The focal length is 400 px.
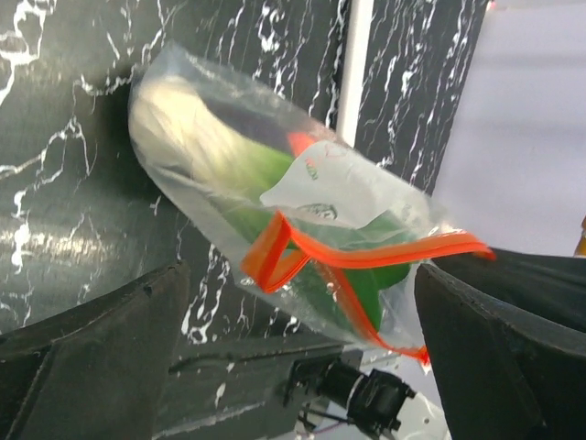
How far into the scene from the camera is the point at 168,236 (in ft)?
1.195

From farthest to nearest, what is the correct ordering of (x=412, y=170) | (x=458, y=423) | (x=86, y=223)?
1. (x=412, y=170)
2. (x=86, y=223)
3. (x=458, y=423)

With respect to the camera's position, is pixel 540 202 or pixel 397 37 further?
pixel 540 202

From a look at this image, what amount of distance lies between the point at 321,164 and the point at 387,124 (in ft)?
1.474

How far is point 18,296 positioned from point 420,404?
480mm

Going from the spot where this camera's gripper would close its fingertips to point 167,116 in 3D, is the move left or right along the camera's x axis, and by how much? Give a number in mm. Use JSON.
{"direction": "left", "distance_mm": 81}

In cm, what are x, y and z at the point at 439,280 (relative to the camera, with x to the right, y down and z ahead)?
(4.5, 1.9, 12.1)

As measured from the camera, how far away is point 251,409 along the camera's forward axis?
0.513 m

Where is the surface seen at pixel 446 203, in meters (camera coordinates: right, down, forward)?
(0.331, -0.035, 0.842)

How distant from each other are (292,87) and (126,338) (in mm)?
384

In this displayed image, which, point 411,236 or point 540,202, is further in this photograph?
point 540,202

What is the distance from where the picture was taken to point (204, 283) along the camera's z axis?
0.409m

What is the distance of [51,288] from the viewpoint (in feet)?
0.981

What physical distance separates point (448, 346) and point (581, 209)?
2.457 ft

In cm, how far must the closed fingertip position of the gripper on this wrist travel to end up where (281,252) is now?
1.9

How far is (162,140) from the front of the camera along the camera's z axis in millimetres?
249

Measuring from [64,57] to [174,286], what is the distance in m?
0.222

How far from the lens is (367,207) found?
0.184 m

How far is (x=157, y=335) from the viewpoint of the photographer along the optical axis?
12.0 centimetres

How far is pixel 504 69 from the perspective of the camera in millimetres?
813

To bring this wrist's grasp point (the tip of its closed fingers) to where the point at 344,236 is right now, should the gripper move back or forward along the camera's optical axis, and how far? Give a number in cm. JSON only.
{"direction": "forward", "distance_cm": 2.6}

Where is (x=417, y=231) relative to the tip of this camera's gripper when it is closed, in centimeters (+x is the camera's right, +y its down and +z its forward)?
(5.4, -1.4, 2.8)

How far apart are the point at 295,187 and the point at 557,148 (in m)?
0.741

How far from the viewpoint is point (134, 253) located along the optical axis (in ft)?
1.124

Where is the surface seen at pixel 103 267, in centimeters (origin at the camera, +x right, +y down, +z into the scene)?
(-15.4, 3.8, 32.5)

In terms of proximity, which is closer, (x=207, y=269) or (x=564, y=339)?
(x=564, y=339)

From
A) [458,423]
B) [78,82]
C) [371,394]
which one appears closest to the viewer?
[458,423]
